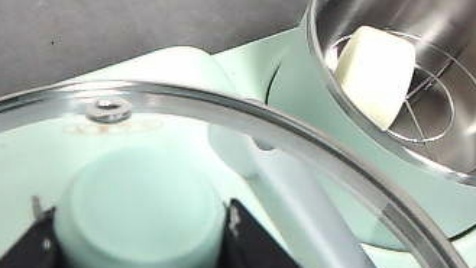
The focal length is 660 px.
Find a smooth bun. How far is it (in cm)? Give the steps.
Position in the image: (374, 73)
Endpoints: (340, 53), (407, 91)
Size in pixels = sqrt((407 - 340)^2 + (91 - 53)^2) = 77 px
Actual size ≈ 4.1 cm
Distance = focal length * actual size / size in pixels = 660 * 4.1 / 77 = 35.1 cm
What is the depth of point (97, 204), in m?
0.104
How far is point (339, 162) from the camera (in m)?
0.173
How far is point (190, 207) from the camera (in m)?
0.105
